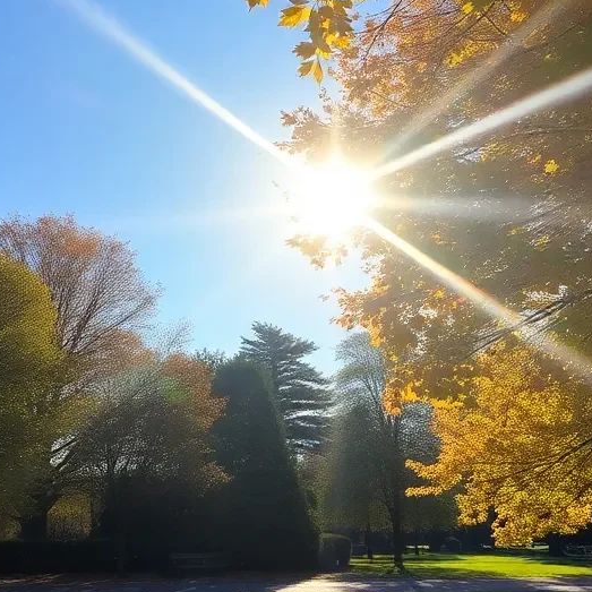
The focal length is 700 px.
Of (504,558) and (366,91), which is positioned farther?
(504,558)

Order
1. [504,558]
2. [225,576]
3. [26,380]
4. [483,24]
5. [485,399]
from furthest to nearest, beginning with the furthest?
[504,558]
[225,576]
[26,380]
[485,399]
[483,24]

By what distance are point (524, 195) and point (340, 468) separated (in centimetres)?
3250

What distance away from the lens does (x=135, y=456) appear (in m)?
29.1

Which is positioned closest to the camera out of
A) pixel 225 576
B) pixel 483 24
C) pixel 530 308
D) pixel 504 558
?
pixel 483 24

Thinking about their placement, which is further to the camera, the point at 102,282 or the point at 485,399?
the point at 102,282

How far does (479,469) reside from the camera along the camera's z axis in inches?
346

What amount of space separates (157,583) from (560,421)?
828 inches

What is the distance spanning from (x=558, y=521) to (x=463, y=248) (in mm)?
5434

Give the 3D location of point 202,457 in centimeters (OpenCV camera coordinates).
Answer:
(-385, 644, 2916)

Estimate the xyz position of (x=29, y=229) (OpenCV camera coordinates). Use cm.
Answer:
(-1207, -305, 3108)

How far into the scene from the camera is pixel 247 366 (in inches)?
1296

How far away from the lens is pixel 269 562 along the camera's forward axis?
30170 mm

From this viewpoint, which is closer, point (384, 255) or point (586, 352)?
point (384, 255)

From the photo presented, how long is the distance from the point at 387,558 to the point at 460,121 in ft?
140

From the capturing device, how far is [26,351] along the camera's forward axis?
23.9 metres

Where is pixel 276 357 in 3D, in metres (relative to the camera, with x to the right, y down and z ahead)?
(-1.23, 3.54, 42.84)

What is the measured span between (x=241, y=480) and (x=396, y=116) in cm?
2719

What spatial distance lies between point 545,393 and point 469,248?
3896mm

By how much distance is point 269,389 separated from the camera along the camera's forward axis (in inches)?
1285

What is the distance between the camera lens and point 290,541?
3023 cm

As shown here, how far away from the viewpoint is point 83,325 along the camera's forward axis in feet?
104

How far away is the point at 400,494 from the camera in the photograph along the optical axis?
35.1 metres
